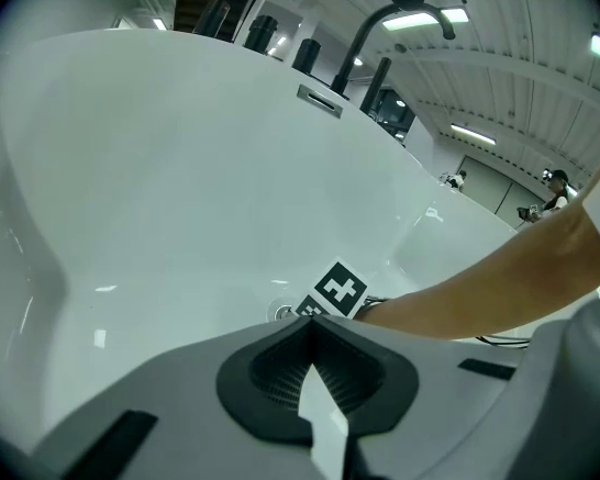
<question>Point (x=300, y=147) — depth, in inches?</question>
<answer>That's 12.1 in.</answer>
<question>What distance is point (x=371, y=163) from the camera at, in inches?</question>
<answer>Roughly 15.6 in.</answer>
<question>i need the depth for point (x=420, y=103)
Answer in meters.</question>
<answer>2.523 m or so.</answer>
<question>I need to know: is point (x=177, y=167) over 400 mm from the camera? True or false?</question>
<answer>false</answer>
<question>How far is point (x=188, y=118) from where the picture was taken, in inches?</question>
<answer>Close to 7.9 in.</answer>
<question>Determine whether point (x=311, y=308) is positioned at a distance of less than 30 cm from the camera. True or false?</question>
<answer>true</answer>
